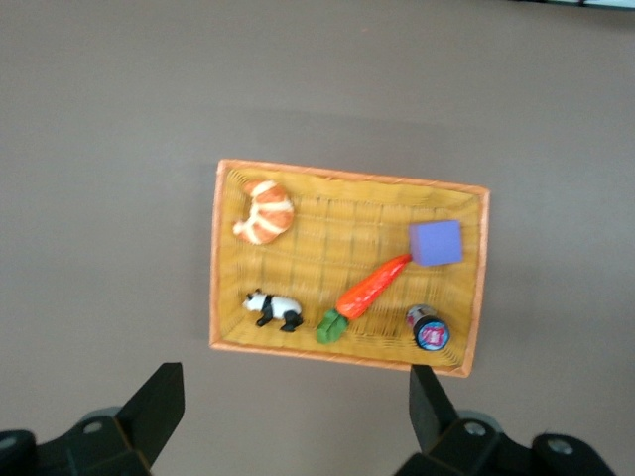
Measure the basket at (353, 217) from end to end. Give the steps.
Actual size ~ 39.9 cm
Endpoints: (211, 252), (483, 282)
Size in pixels = sqrt((483 - 211)**2 + (282 - 252)**2) = 274 px
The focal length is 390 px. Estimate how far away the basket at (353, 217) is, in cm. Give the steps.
Distance from the camera = focal length * actual size / size in pixels = 390 * 39.9 / 274 = 56.8 cm
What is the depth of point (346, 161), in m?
0.616
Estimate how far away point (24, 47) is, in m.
0.616
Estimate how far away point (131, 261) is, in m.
0.636
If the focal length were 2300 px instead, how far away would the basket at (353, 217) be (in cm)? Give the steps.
Distance from the camera = focal length * actual size / size in pixels = 2300 * 39.9 / 274 = 334.9 cm
